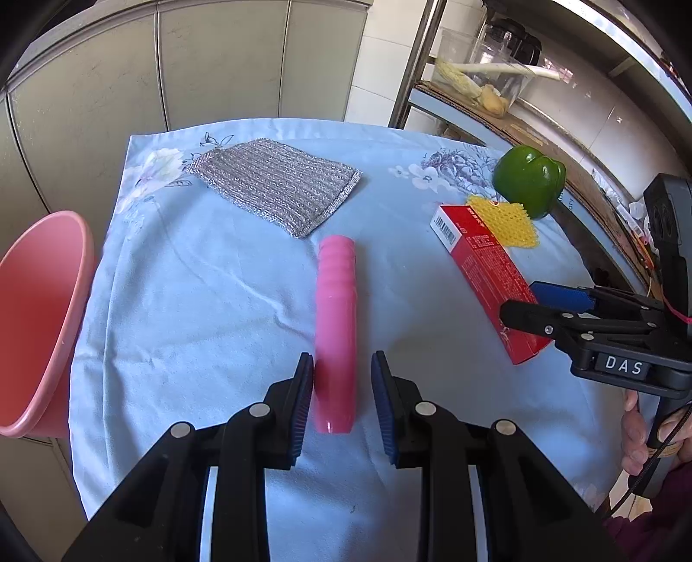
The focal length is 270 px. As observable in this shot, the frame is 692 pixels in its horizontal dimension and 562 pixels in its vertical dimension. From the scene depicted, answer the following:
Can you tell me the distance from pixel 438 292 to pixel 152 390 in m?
0.193

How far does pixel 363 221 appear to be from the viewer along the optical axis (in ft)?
0.669

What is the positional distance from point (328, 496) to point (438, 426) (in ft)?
0.252

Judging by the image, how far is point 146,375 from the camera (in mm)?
114

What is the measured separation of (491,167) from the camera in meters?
0.299

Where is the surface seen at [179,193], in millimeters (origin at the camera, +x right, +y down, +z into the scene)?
(-135, -82, 179)

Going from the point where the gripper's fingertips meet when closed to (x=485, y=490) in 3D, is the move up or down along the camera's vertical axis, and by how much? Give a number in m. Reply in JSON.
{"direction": "down", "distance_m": 0.022}

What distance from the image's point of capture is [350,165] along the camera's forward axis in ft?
0.778

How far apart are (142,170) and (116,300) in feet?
0.508

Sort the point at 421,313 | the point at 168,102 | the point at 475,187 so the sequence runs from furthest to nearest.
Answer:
the point at 168,102 > the point at 475,187 > the point at 421,313

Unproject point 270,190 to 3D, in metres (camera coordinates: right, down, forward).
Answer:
(-0.057, -0.081, 0.193)

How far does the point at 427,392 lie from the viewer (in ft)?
0.464

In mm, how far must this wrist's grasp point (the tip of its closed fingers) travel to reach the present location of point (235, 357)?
58

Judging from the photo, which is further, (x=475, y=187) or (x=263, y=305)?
(x=475, y=187)

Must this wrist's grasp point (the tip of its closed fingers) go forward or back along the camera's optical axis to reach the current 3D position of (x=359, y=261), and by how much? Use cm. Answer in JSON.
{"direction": "forward", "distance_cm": 5.2}

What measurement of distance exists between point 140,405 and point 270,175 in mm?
192

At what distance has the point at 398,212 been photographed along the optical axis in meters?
0.218

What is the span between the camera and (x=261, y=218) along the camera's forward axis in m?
0.187

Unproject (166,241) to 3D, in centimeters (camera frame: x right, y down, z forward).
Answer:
(-12.9, -3.7, 16.0)

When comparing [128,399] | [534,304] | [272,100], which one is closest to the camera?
[128,399]

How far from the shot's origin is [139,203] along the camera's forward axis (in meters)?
0.164

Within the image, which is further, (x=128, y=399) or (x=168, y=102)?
(x=168, y=102)

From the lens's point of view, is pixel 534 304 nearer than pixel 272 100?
Yes

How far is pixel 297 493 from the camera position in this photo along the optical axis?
10.0cm

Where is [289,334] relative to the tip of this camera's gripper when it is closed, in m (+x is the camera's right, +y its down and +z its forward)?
(-0.030, -0.012, 0.016)

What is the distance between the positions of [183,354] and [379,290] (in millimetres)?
127

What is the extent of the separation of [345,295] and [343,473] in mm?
94
